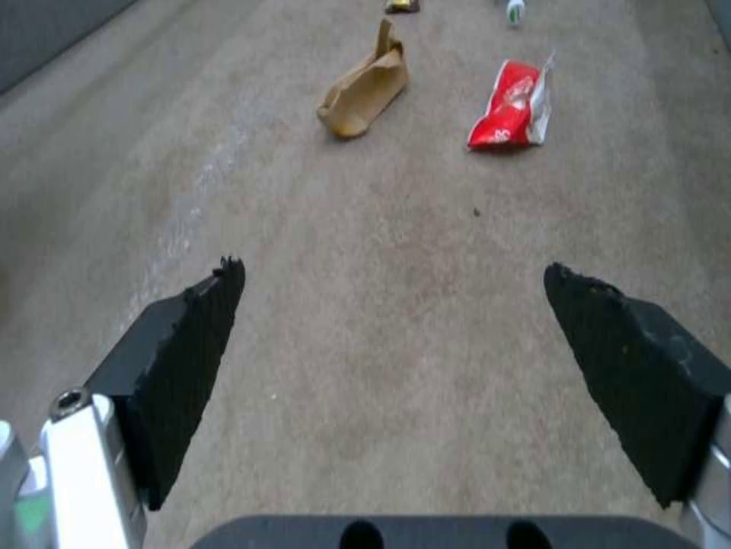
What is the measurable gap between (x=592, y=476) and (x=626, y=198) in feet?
0.929

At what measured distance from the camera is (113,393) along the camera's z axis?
70 millimetres

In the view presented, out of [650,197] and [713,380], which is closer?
[713,380]

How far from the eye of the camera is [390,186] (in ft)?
1.630

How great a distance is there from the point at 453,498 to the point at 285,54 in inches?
25.96

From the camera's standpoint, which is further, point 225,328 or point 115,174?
point 115,174

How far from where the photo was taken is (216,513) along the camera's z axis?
1.000ft

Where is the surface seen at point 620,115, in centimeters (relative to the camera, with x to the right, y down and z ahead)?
(37.4, -17.7, 54.1)

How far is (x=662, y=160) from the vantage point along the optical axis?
48.6 cm

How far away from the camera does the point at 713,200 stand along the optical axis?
1.456 ft

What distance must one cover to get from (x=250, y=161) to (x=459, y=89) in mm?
346

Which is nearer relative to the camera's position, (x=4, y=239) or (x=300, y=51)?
(x=4, y=239)

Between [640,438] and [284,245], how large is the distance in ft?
1.334

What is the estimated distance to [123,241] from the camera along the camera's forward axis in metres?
0.480

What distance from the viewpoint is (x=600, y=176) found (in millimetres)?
478

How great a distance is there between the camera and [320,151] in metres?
0.548

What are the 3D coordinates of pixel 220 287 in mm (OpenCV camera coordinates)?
(-42, 2, 107)

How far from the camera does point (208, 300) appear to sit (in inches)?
3.94

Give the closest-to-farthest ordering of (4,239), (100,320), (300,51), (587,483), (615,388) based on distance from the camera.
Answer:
(615,388), (587,483), (100,320), (4,239), (300,51)

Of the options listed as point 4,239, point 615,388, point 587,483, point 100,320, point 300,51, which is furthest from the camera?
point 300,51

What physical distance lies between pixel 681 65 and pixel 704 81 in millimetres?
44

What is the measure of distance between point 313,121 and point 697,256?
0.512 m

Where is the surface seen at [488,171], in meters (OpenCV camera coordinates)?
(0.164, -0.106, 0.499)
